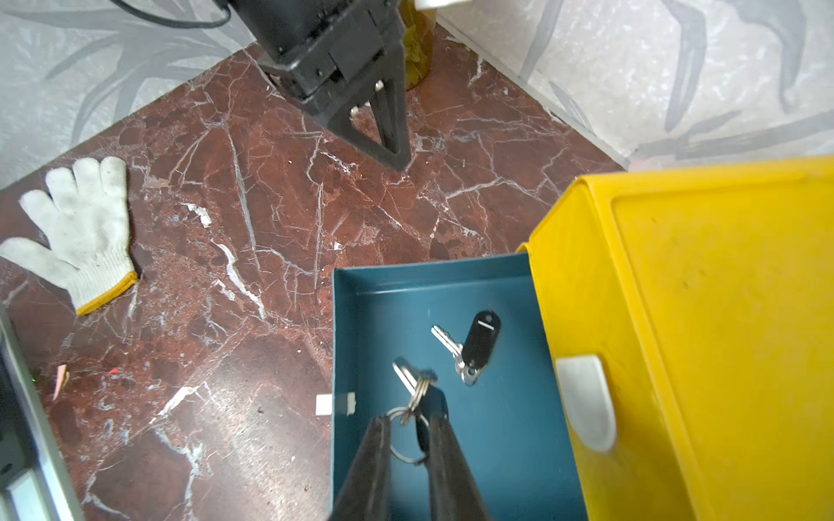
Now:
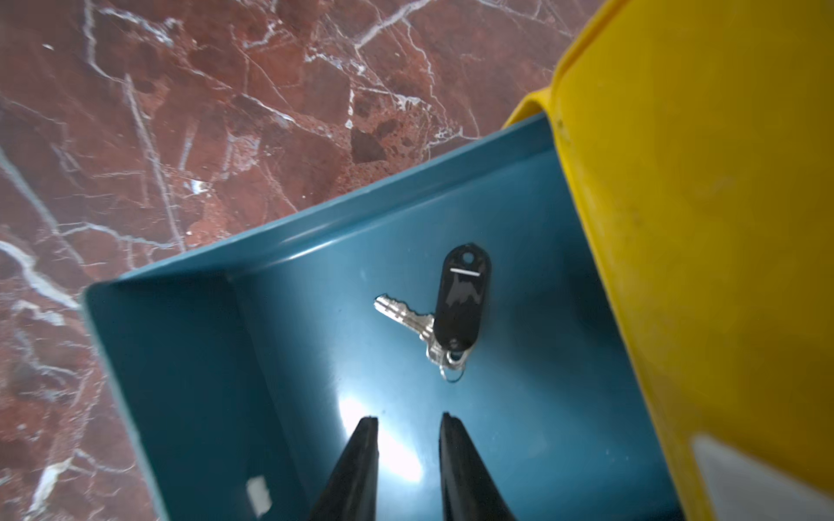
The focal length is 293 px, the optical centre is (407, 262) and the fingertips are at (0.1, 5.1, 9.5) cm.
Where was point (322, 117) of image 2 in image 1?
[417, 228]
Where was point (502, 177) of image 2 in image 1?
[515, 281]
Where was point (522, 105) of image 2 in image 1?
[520, 246]
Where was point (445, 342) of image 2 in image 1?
[467, 362]
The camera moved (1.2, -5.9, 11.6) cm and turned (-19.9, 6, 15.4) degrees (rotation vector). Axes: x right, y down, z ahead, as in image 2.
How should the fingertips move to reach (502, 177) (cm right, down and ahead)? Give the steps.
In image 1: (515, 281)
Lens distortion: small
Corrected for the turn = (515, 281) rotated by (19.9, -6, -15.4) degrees = (474, 153)
Shift in x = 474 - 502 = -28 px
Pixels from centre = 474 - 407 = 67 px
Depth = (focal length * move right - pixels from centre * move ahead) / shift = (293 * 1.2 - 67 * 11.6) / (-28) = (351.6 - 777.2) / (-28) = -425.6 / (-28) = 15.2 cm
Right of the camera: about 5.0 cm
Down from the camera: about -4.1 cm
From the fingertips = (right, down, depth) - fingertips = (5.0, -4.1, 15.2) - (0.1, 5.1, 9.5) = (4.9, -9.2, 5.7) cm
Between the fingers? no
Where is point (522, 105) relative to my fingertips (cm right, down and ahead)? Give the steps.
In image 1: (520, 246)
Lens distortion: small
Corrected for the turn = (520, 246) rotated by (19.9, -6, -15.4) degrees = (473, 113)
Shift in x = 473 - 522 = -49 px
Pixels from centre = 473 - 407 = 66 px
Depth = (focal length * move right - pixels from centre * move ahead) / shift = (293 * 1.2 - 66 * 11.6) / (-49) = (351.6 - 765.6) / (-49) = -414 / (-49) = 8.4 cm
Right of the camera: about 3.3 cm
Down from the camera: about -4.2 cm
From the fingertips = (right, down, depth) - fingertips = (3.3, -4.2, 8.4) - (0.1, 5.1, 9.5) = (3.2, -9.3, -1.1) cm
Between the fingers? no
